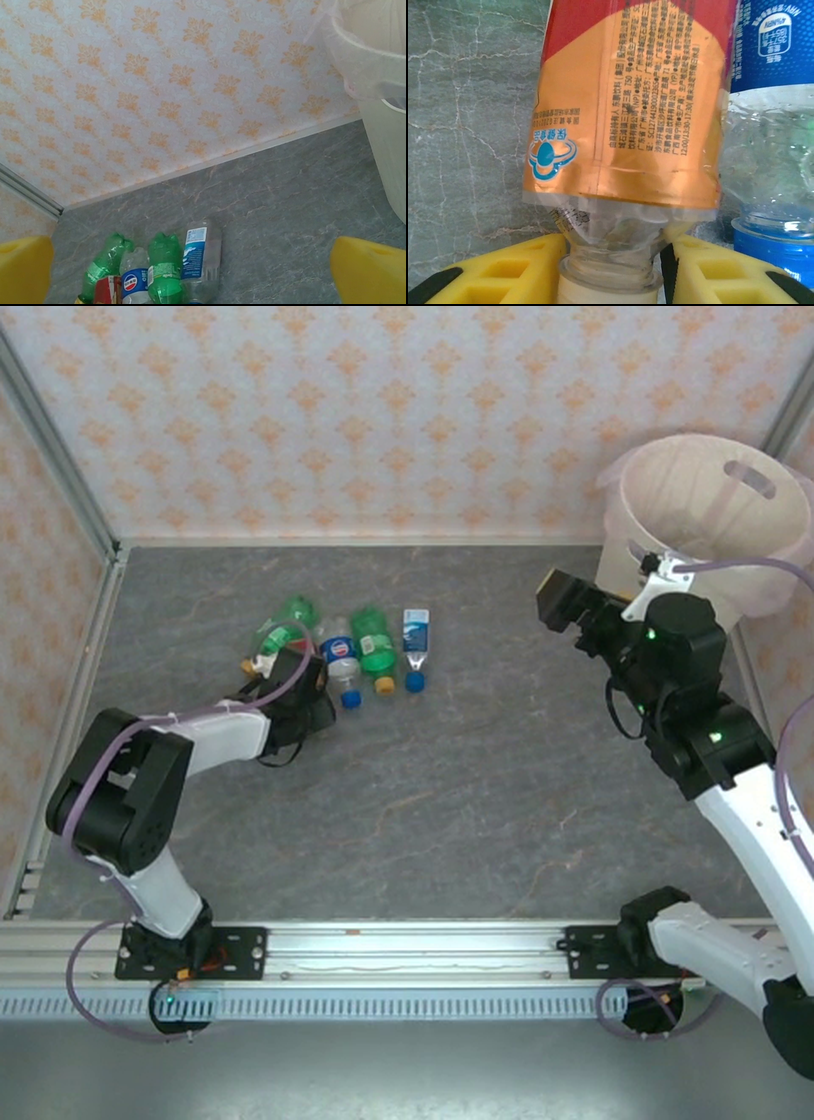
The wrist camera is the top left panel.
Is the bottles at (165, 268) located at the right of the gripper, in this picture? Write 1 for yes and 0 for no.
0
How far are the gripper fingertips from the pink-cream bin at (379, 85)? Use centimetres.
21.1 centimetres
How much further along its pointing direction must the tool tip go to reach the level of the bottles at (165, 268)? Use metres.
0.259 metres
